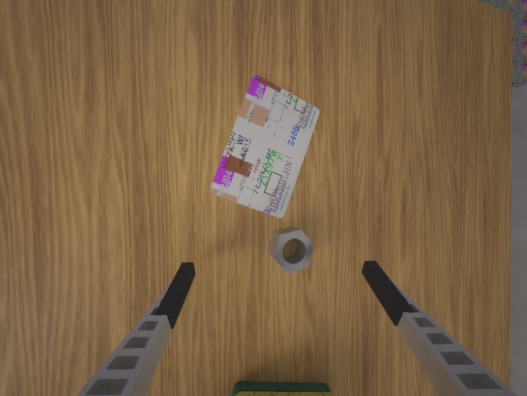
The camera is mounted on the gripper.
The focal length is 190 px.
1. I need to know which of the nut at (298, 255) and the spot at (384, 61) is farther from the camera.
the spot at (384, 61)
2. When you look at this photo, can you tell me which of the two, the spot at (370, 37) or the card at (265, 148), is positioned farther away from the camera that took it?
the spot at (370, 37)
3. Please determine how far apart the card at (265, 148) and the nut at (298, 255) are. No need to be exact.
about 0.08 m
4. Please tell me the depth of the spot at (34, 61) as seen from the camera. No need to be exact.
about 0.10 m
